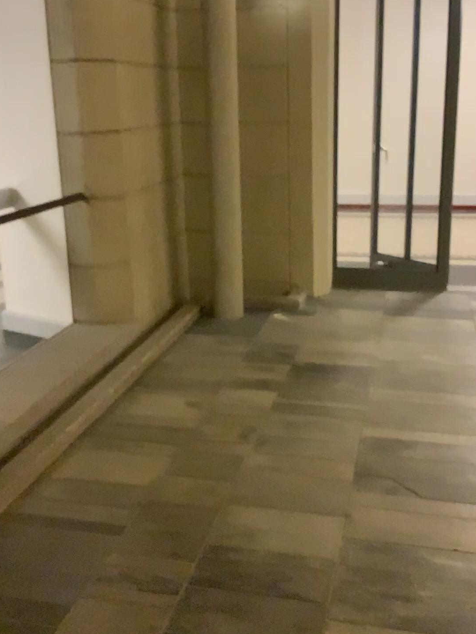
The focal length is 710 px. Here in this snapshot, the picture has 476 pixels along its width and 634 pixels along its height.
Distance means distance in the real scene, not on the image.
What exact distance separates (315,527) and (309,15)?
11.7 feet

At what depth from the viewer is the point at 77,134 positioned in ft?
13.6

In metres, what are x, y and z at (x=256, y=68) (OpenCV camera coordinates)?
(0.13, -1.74, 4.87)

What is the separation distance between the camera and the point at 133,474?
2940 millimetres

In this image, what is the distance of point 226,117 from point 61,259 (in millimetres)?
1376

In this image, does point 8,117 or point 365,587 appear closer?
point 365,587

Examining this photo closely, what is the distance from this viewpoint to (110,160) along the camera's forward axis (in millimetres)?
4239

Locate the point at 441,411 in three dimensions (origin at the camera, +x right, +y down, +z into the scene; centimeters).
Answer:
(97, 45, 340)

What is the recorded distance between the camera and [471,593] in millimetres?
2204

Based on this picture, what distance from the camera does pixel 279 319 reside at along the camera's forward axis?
4811mm

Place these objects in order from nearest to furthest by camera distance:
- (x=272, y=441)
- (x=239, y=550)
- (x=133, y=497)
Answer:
(x=239, y=550) → (x=133, y=497) → (x=272, y=441)

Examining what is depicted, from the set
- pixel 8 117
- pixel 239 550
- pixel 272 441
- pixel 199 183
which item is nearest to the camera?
pixel 239 550

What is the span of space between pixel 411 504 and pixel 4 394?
191 cm

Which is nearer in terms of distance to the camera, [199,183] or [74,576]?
[74,576]

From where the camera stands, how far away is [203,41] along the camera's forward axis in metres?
4.41

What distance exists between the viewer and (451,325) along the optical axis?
4.57 m

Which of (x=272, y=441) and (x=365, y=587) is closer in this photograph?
(x=365, y=587)

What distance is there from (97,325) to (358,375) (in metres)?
1.67

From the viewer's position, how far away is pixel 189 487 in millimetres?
2830

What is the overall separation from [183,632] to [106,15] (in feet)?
10.8

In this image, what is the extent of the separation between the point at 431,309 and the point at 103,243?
2269 millimetres

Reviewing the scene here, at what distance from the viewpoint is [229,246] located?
4712mm

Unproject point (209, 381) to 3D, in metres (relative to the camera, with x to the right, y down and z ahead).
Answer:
(-0.15, 0.35, 3.84)
